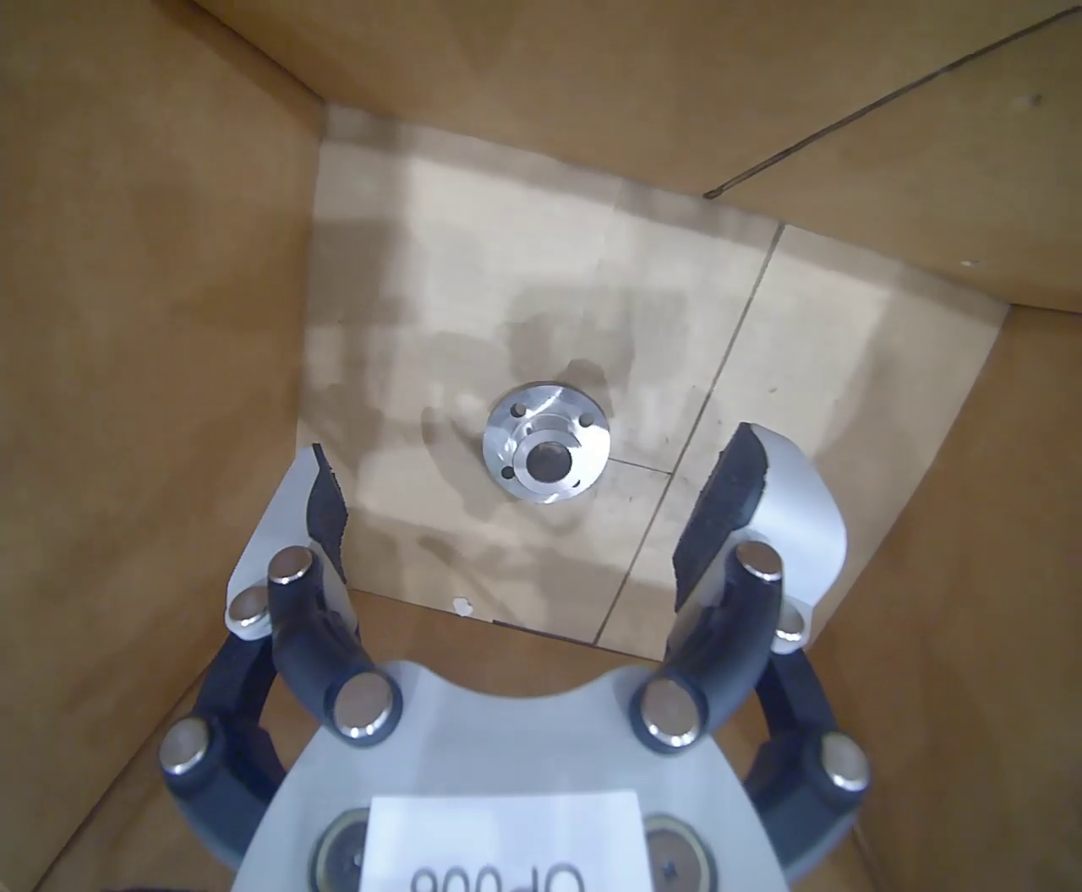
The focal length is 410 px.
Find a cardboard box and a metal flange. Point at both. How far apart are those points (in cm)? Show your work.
Cardboard box: pixel (154, 252), depth: about 9.3 cm
Metal flange: pixel (547, 457), depth: about 17.9 cm
Gap across the image: about 11.3 cm
Depth gap = 17.9 - 9.3 = 8.6 cm
Total distance = sqrt(gap across the image^2 + depth gap^2) = sqrt(11.3^2 + 8.6^2) = 14.2 cm
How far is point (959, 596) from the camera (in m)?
0.15
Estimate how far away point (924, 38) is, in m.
0.05
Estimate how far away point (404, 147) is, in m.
0.15
